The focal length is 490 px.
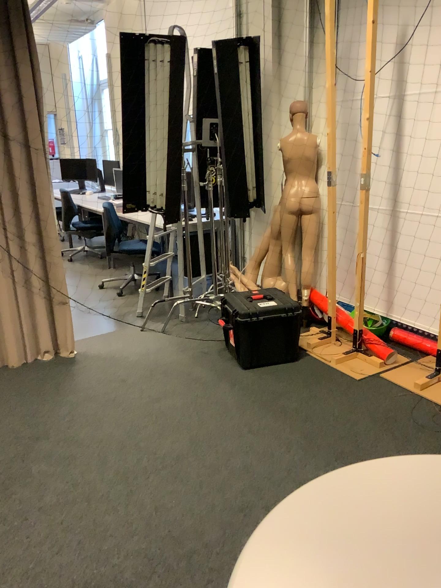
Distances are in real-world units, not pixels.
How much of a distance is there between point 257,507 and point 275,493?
0.42 ft

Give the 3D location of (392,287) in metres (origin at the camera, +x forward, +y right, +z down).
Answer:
(3.55, 1.26, 0.00)

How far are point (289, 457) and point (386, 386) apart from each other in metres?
0.96

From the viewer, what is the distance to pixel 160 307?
4484mm

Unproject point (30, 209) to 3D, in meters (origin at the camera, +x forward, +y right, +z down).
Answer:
(3.33, -1.29, -0.54)

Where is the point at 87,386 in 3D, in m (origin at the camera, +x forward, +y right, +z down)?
(3.14, -0.85, 0.63)

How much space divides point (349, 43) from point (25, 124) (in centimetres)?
234

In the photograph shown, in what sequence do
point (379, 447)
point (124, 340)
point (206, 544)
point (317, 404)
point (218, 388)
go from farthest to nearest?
1. point (124, 340)
2. point (218, 388)
3. point (317, 404)
4. point (379, 447)
5. point (206, 544)

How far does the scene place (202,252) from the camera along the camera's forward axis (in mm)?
4707

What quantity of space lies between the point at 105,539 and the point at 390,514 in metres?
1.31

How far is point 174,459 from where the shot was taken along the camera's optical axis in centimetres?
239

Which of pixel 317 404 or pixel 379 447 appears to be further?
pixel 317 404

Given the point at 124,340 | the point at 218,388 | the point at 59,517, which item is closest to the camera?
the point at 59,517

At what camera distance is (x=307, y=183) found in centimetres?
377

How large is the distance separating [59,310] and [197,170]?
1723mm

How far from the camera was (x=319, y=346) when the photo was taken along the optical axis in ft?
11.5

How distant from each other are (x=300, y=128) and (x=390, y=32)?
87 centimetres

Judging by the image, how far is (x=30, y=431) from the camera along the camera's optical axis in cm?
265

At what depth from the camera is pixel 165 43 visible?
351 centimetres

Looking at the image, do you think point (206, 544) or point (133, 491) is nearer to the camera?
point (206, 544)

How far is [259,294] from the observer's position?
12.3 ft

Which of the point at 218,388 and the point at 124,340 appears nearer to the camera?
the point at 218,388

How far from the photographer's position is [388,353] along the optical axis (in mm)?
3385
